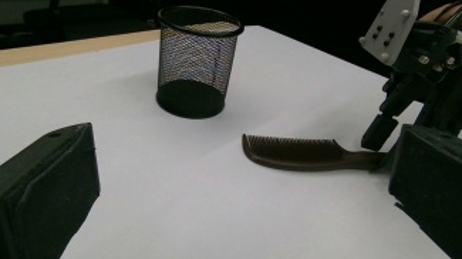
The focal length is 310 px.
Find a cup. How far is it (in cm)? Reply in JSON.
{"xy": [201, 32], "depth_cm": 28.8}
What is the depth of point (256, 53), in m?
0.552
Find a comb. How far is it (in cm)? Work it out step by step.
Pixel: (283, 152)
Edge pixels: (244, 150), (381, 159)
Size in pixels = √((381 − 244)² + (159 − 150)²) = 137 px
True size ≈ 14.9 cm
Depth = focal length × true size ÷ size in pixels = 310 × 14.9 ÷ 137 = 33.7 cm
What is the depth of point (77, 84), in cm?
36.6
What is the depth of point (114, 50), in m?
0.461
